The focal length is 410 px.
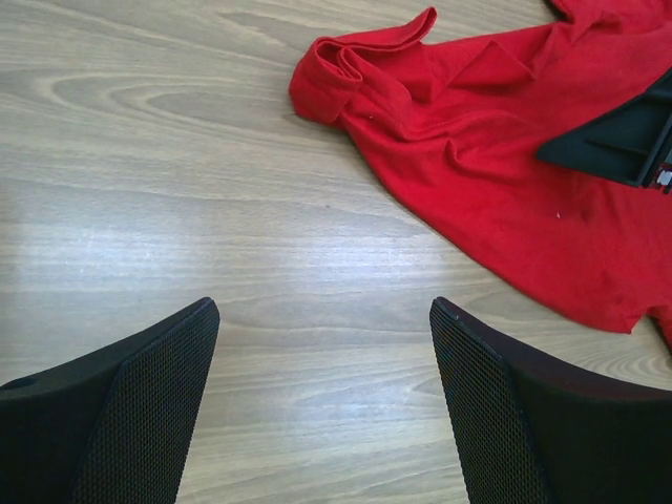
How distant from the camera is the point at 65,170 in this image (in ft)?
0.861

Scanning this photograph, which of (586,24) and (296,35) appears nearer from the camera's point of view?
(296,35)

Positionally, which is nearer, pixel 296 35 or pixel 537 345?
pixel 296 35

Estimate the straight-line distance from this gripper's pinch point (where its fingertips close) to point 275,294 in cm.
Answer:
15.7

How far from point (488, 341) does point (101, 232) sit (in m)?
0.256

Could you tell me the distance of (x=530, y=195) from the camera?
0.385 metres

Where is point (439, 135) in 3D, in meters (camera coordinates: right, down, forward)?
(0.086, -0.104, 0.350)

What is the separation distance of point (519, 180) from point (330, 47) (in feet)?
0.680

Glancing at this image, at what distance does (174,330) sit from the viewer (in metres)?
0.113

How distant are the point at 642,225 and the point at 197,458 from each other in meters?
0.479

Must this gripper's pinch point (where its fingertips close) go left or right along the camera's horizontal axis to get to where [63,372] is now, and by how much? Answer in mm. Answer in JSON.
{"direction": "left", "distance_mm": 50}

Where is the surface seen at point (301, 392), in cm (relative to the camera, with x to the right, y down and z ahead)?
(-2.7, 9.8, 30.1)

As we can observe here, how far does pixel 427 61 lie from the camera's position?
0.343 m

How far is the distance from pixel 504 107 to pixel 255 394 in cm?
33.6

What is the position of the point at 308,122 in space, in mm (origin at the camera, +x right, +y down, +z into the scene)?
(-24, -106, 322)

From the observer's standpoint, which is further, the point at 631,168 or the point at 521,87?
the point at 521,87

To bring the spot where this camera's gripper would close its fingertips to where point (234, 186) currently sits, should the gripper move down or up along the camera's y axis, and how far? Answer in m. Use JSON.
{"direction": "up", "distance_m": 0.068}

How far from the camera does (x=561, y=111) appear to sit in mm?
408

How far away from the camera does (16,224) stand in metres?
0.251

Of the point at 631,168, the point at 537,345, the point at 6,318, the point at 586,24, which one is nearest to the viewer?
the point at 6,318

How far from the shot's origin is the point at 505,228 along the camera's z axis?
374 mm

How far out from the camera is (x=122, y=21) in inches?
11.12

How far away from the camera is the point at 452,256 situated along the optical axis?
356mm

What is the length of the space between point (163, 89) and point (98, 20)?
0.060 meters

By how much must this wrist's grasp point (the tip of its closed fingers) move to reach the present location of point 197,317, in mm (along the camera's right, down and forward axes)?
(-39, 3, -19)

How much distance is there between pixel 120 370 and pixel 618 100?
52.2 cm

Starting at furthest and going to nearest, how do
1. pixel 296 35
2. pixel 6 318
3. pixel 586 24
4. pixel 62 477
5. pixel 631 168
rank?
pixel 586 24 > pixel 296 35 > pixel 631 168 > pixel 6 318 > pixel 62 477
